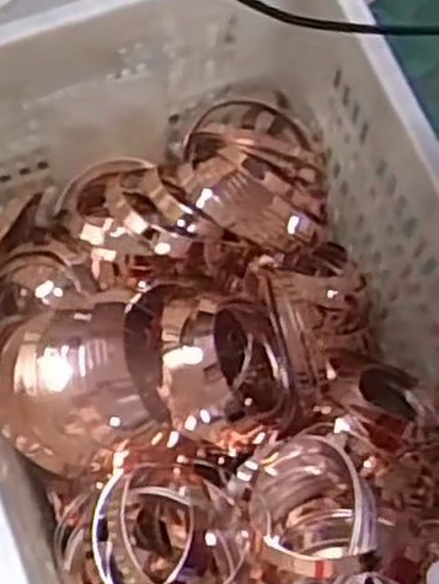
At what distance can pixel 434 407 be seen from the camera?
651 mm

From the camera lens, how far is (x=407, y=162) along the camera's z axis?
1.939 ft

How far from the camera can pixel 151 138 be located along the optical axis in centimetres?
75.3

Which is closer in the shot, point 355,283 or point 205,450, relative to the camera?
point 205,450

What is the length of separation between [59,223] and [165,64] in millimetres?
148

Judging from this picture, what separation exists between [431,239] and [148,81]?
0.861ft

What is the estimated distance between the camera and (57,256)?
0.672 m

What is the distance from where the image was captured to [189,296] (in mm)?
641

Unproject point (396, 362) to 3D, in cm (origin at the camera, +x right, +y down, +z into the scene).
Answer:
(14.5, 5.9, 70.5)

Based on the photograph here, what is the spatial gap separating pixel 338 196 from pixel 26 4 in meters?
0.297

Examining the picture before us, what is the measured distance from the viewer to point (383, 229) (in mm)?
665

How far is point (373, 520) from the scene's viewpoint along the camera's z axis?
0.558m

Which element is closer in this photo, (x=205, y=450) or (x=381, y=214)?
(x=205, y=450)

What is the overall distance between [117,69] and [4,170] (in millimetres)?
124

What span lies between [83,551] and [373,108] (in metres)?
0.365

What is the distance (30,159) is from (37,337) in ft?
0.607

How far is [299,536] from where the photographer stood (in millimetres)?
556

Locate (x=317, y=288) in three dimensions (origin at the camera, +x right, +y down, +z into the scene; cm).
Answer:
(7.7, -0.1, 68.5)

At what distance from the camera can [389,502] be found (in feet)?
1.968

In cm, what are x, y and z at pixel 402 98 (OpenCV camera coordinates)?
(11.8, -12.1, 58.1)
